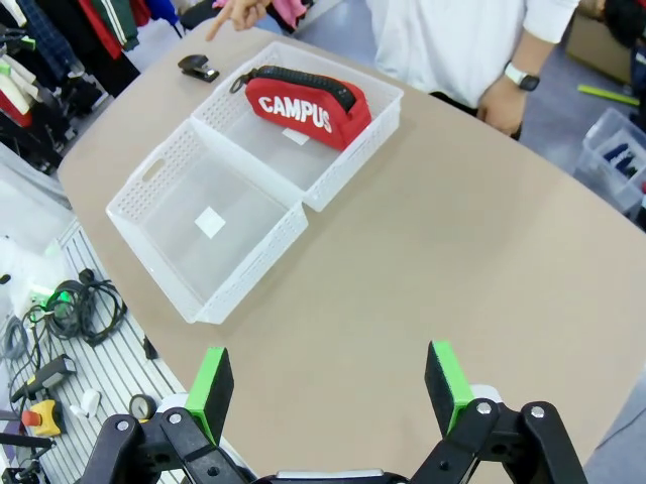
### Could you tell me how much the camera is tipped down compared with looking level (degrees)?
63°.

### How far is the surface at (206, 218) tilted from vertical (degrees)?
90°.

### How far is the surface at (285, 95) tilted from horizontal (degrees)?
86°.

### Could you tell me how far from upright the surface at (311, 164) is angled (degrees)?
89°.

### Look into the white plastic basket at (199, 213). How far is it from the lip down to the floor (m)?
0.071 m.

